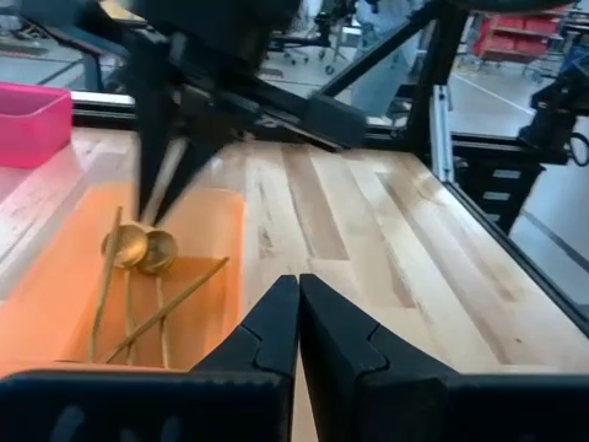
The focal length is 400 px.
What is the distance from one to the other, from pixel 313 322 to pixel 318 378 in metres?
0.011

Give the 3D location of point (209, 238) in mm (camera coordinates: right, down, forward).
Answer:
(-77, 16, 350)

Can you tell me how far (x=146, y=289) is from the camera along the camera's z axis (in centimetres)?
31.4

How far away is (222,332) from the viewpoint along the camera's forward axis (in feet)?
0.949

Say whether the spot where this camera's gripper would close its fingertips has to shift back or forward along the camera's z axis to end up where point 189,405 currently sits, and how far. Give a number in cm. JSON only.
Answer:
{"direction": "back", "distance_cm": 7.6}

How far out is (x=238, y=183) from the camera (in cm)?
49.8

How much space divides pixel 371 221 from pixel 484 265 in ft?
0.402

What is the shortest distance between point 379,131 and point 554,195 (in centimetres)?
256.2

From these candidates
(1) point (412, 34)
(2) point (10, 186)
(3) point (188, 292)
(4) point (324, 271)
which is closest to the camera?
(3) point (188, 292)

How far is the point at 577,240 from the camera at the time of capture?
223.6cm

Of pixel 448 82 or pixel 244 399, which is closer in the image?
pixel 244 399

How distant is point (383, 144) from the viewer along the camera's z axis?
66.7cm

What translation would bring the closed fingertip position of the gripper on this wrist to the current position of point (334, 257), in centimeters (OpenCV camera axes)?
(3.6, 1.5, 28.3)

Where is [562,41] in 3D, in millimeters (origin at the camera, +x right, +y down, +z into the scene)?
(3013, -2028, 4693)

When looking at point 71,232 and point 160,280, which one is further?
point 160,280

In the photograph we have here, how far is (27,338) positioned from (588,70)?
2.609 feet

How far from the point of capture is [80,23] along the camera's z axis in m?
0.190

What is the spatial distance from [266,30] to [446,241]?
330 mm

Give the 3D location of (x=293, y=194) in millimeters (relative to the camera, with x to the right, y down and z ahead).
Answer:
(-2, -32, 492)

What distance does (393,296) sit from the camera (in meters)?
0.354

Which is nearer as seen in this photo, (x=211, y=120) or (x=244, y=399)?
(x=244, y=399)

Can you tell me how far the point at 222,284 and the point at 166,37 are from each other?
0.202m

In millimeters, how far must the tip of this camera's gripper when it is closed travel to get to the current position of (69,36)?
177

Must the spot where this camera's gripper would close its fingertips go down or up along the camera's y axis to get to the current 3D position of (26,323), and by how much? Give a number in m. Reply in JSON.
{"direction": "down", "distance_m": 0.038}

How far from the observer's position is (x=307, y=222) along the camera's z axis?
0.442m

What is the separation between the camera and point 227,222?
0.339 m

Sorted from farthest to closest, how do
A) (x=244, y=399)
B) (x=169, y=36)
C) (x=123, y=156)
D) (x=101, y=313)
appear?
(x=123, y=156), (x=101, y=313), (x=169, y=36), (x=244, y=399)
